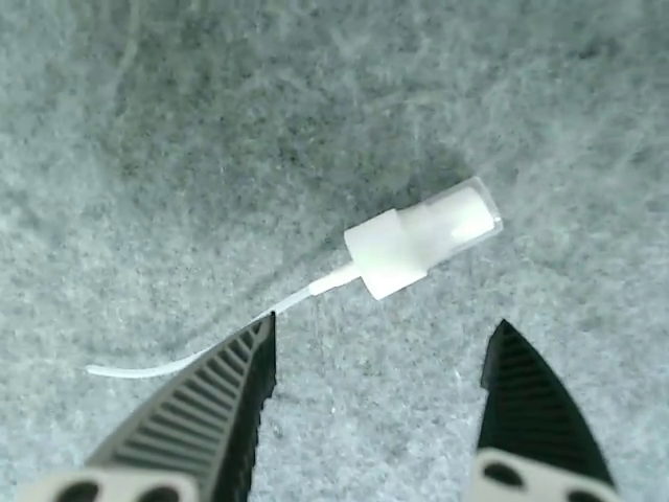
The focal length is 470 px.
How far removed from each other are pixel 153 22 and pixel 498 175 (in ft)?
0.359

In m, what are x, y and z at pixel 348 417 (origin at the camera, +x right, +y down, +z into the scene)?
(0.006, 0.064, 0.185)

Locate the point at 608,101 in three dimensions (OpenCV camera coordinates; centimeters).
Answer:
(7.8, -4.3, 13.5)

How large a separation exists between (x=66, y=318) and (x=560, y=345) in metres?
0.179

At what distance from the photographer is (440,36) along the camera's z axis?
0.130 m

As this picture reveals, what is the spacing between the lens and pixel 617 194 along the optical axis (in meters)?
0.145

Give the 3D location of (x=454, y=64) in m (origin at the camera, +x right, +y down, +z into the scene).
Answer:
(0.034, -0.053, 0.133)

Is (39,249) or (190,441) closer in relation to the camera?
(190,441)

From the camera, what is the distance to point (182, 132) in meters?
0.144

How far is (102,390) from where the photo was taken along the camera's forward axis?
0.188 m

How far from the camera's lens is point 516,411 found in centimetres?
8.8

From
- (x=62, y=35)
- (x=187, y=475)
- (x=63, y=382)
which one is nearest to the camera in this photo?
(x=187, y=475)

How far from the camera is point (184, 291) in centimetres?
16.7

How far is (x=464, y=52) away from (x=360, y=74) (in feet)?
0.097

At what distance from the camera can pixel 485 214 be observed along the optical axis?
0.477 feet

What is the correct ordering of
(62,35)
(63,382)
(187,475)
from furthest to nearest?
(63,382), (62,35), (187,475)

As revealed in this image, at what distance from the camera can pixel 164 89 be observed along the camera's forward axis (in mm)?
140

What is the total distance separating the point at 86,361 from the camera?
7.19 inches

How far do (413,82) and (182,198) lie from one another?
80mm

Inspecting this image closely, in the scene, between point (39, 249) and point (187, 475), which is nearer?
point (187, 475)

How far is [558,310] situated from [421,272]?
52mm
